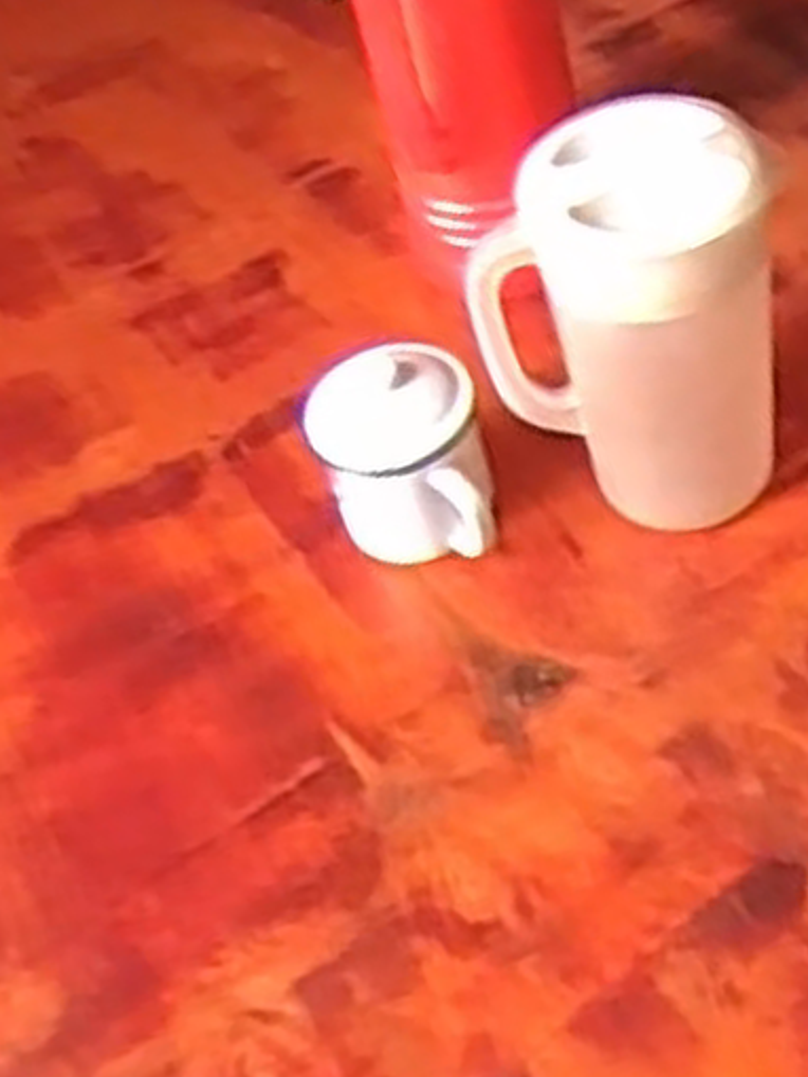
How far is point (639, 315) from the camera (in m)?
0.860
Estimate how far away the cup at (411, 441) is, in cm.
95.6
